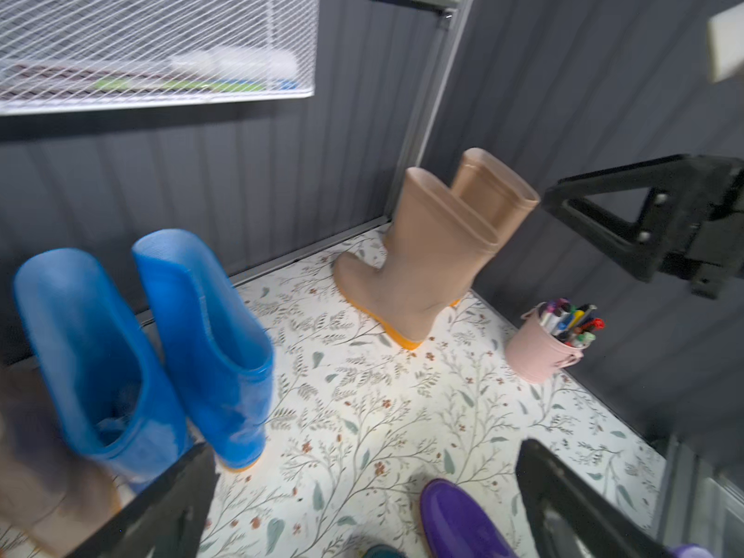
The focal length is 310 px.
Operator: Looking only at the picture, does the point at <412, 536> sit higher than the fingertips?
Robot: No
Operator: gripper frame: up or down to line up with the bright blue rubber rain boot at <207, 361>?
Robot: Down
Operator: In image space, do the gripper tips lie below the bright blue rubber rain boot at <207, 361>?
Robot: Yes
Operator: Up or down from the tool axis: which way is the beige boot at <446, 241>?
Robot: Down
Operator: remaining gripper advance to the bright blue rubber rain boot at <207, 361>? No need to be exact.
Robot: 12 centimeters
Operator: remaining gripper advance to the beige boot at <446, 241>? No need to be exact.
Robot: 34 centimeters
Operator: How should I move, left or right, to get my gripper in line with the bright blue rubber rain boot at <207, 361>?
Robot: Left
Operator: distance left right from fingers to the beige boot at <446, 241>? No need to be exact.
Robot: 11 centimeters to the right
